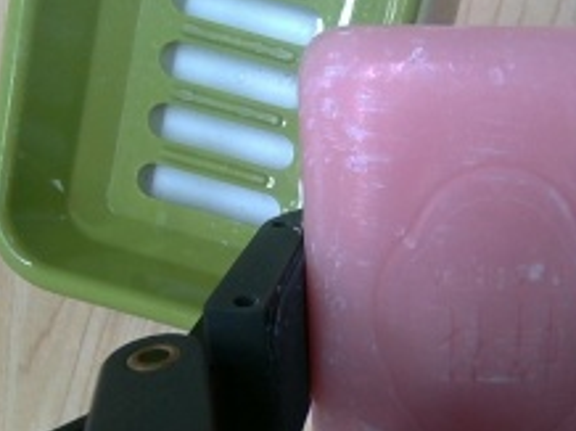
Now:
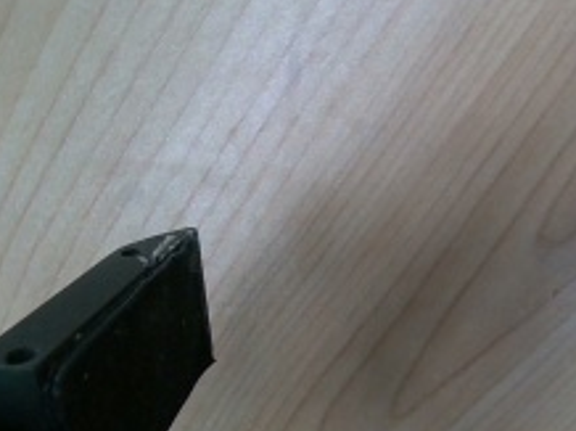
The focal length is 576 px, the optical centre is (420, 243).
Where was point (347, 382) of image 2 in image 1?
out of view
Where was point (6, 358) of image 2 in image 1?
on the gripper
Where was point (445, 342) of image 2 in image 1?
out of view
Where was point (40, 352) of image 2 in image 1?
on the gripper
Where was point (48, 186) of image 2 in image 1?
out of view
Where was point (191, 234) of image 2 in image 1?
on the gripper
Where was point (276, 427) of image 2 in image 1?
out of view
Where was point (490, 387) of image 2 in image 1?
out of view
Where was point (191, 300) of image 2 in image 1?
on the gripper
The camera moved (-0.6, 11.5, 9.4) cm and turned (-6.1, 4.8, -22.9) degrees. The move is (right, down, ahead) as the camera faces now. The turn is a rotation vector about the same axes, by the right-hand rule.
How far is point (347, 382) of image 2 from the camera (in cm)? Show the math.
Same point in image 1: out of view, so can't triangulate
Depth ≈ 12.7 cm
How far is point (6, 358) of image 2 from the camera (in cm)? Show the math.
Same point in image 1: it moves with the camera, so can't triangulate
Depth ≈ 5.6 cm
